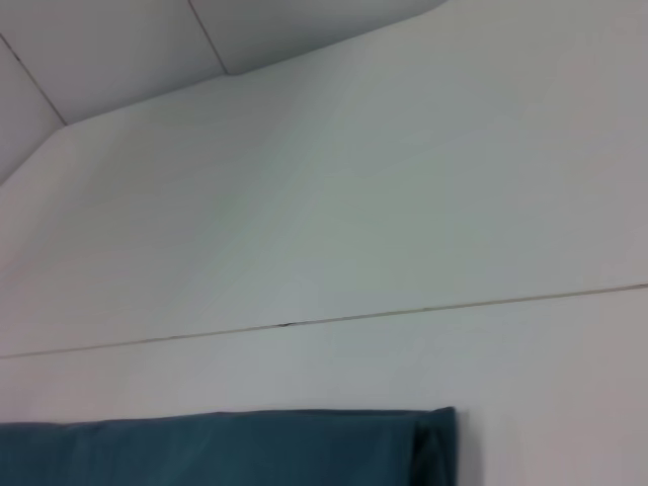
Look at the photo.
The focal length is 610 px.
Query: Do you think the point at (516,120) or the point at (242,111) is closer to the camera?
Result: point at (516,120)
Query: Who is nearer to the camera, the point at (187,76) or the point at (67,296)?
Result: point at (67,296)
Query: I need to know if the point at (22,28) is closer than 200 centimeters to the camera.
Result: yes
